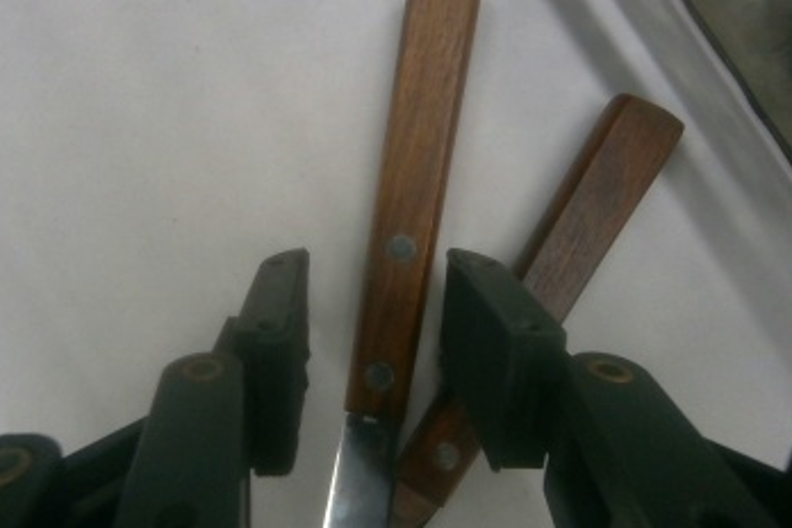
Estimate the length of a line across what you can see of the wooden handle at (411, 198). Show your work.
Actual size ≈ 1.4 cm
Edge pixels: (378, 193), (441, 204)
Size in pixels = √((441 - 378)² + (204 - 193)²) = 64 px
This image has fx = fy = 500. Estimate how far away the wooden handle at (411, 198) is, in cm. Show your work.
Distance from the camera = focal length · actual size / size in pixels = 500 · 1.4 / 64 = 10.9 cm
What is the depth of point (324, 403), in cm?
11.8
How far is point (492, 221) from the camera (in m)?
0.116
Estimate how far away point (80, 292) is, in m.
0.123
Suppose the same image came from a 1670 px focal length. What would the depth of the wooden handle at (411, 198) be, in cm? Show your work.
Distance from the camera = focal length · actual size / size in pixels = 1670 · 1.4 / 64 = 36.5 cm
